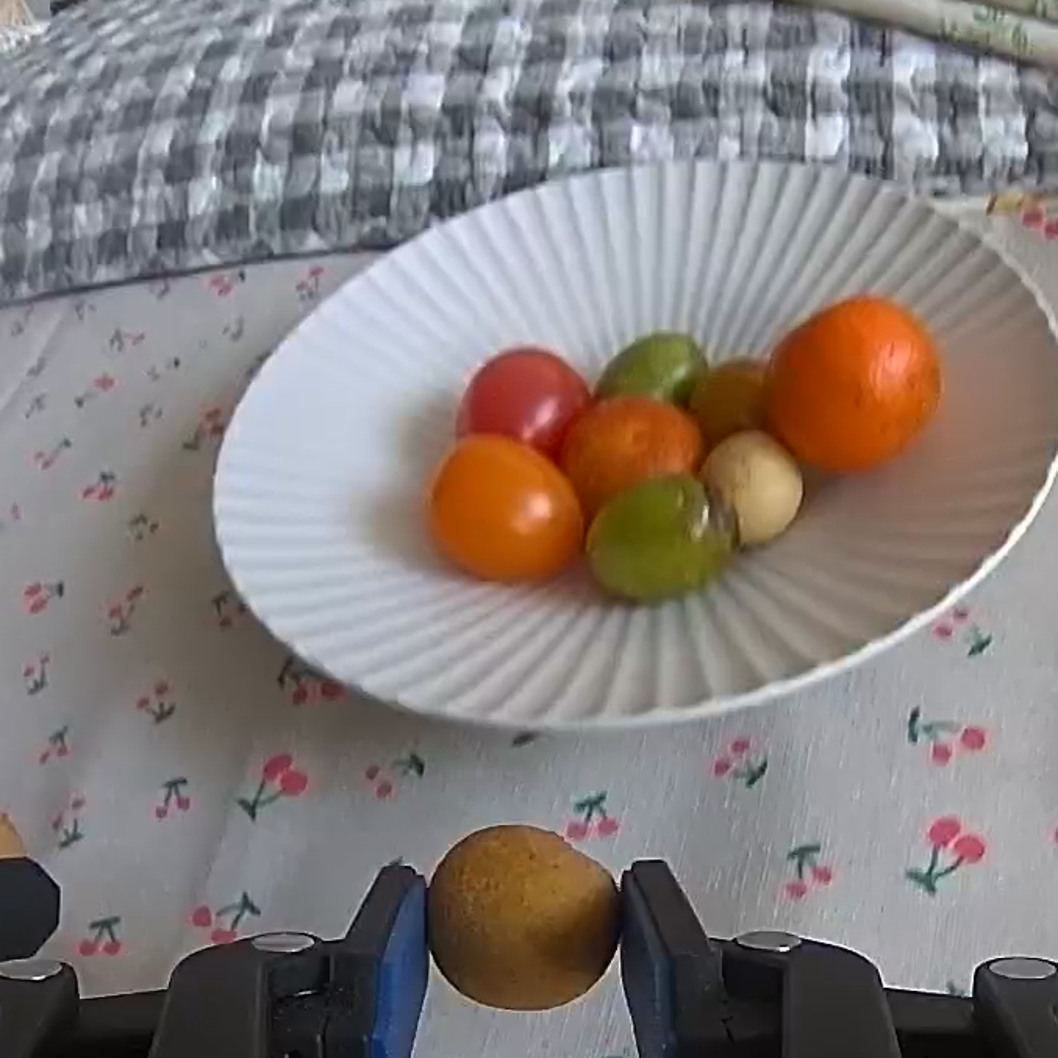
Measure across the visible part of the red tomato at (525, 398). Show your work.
Real size ≈ 3.0 cm
Edge pixels: (469, 385), (581, 411)
Size in the image = √((581 - 469)² + (411 - 385)²) = 115 px
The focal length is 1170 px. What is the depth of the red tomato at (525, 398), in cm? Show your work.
Depth = focal length · real size / size in the image = 1170 · 3.0 / 115 = 30.5 cm
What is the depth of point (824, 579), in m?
0.249
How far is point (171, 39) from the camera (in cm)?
49.8
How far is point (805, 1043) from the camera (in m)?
0.080
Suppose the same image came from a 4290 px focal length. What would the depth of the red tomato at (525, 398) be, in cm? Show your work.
Depth = focal length · real size / size in the image = 4290 · 3.0 / 115 = 111.9 cm
